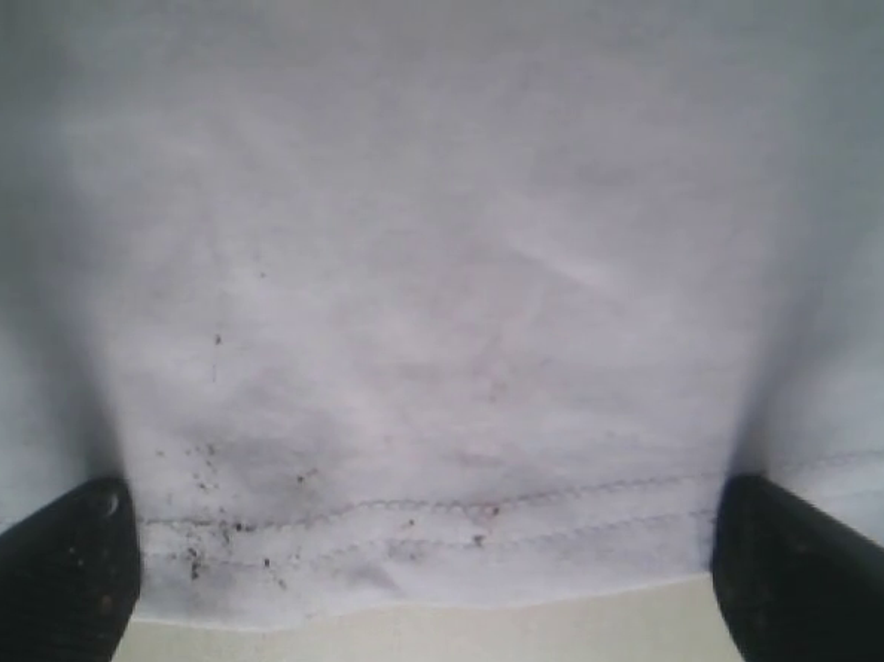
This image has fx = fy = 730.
the hem at (427, 537) z distance from camera (inches): 5
